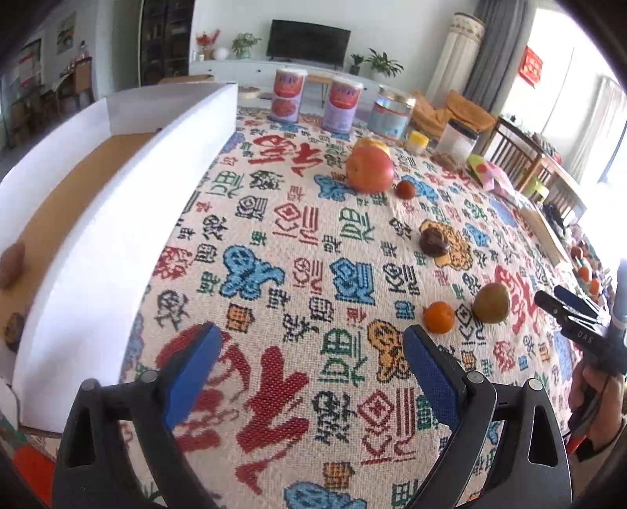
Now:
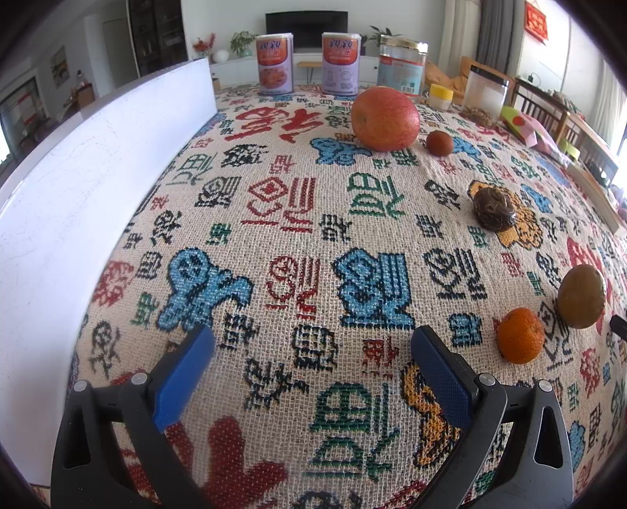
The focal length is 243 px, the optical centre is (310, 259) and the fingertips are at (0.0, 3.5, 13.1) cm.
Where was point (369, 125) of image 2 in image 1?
[358, 174]
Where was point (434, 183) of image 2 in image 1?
[396, 220]
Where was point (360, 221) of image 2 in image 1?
[346, 241]
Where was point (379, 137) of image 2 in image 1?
[364, 184]
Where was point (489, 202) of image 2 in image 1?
[430, 237]
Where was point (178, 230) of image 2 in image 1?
[226, 231]
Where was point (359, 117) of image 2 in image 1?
[352, 166]
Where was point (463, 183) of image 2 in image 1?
[417, 221]
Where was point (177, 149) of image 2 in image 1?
[209, 163]
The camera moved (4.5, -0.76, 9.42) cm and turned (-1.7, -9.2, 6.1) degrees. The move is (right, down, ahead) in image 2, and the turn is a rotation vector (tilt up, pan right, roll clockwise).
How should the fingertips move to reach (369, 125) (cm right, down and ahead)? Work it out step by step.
Same point in image 1: (358, 174)
Lens distortion: too large to triangulate
Depth: about 18.8 cm
Right of the camera: about 5.2 cm
Down from the camera: about -11.9 cm
From the fingertips = (right, down, depth) - fingertips = (5.2, -11.9, 18.8) - (0.0, 3.5, 13.1) = (5.2, -15.4, 5.7) cm
Between the fingers? no
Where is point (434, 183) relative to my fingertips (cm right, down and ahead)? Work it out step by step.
Same point in image 1: (396, 220)
Lens distortion: too large to triangulate
Depth: about 18.6 cm
Right of the camera: about 10.9 cm
Down from the camera: about -6.7 cm
From the fingertips = (right, down, depth) - fingertips = (10.9, -6.7, 18.6) - (0.0, 3.5, 13.1) = (10.9, -10.2, 5.5) cm
Between the fingers? no
